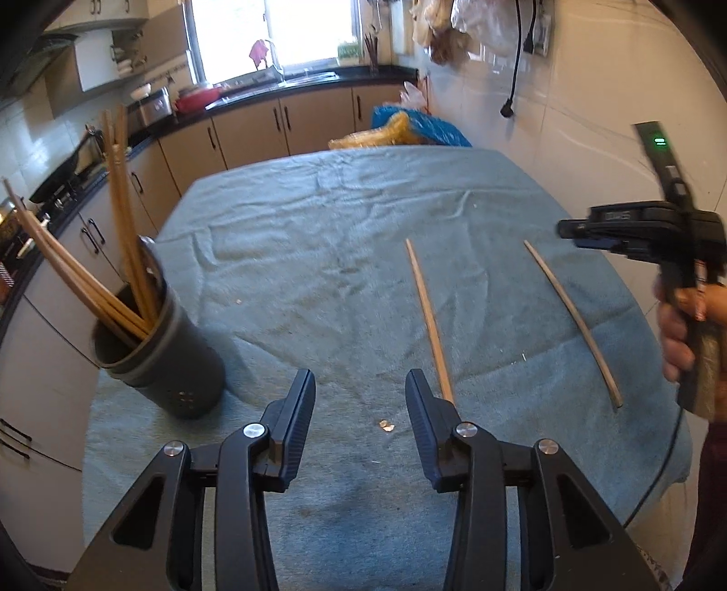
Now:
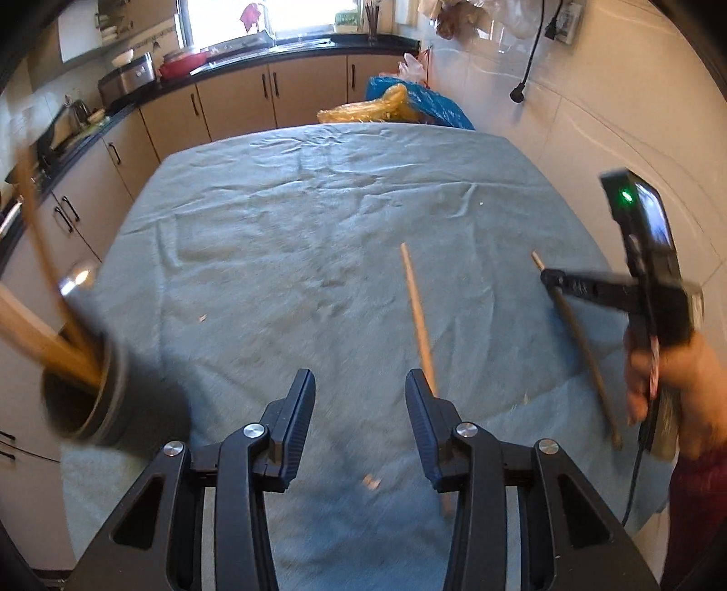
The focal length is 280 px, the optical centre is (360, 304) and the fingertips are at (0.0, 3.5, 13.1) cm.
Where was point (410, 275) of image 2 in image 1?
[415, 262]
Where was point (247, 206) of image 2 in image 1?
[274, 217]
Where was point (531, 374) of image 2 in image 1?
[527, 336]
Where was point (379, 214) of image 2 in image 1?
[386, 218]
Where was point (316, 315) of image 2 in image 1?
[336, 294]
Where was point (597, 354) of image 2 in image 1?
[588, 323]
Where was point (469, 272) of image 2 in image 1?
[465, 258]
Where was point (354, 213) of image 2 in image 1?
[365, 219]
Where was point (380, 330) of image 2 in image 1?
[391, 303]
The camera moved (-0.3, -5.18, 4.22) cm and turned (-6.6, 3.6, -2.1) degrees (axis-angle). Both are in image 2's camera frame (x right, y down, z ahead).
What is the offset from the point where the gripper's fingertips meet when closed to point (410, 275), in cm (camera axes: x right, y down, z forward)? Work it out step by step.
Match in image 1: (415, 262)
Lens distortion: small
Without the rotation = (415, 262) rotated by (6.6, -3.6, 2.1) degrees = (400, 231)
Shift in y = 231 − 275 = -44 px
Pixels from centre = 231 − 304 = -73 px
Depth = (focal length × move down − pixels from centre × move ahead) / shift = (280 × (-5.18) − (-73) × 4.22) / (-44) = (-1450.4 − (-308.06)) / (-44) = -1142.34 / (-44) = 26.0 cm
Right of the camera = (x − centre x) × depth / focal length = (410 − 360) × 26.0 / 280 = 4.6 cm
Down from the camera = (y − centre y) × depth / focal length = (275 − 304) × 26.0 / 280 = -2.7 cm
From the fingertips = (right, down, depth) − fingertips = (4.6, -2.7, 26.0) − (0.0, 3.5, 13.1) = (4.6, -6.2, 12.9) cm
Would closing now pinch that exact spot? no
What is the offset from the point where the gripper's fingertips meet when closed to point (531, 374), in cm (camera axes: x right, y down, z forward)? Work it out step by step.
Match in image 1: (527, 336)
Lens distortion: too large to triangulate
Depth by eye ≈ 20.3 cm
Right of the camera ≈ 14.8 cm
Down from the camera ≈ 6.0 cm
From the fingertips = (right, down, depth) − fingertips = (14.8, 6.0, 20.3) − (0.0, 3.5, 13.1) = (14.8, 2.5, 7.2) cm
Would closing now pinch that exact spot? no
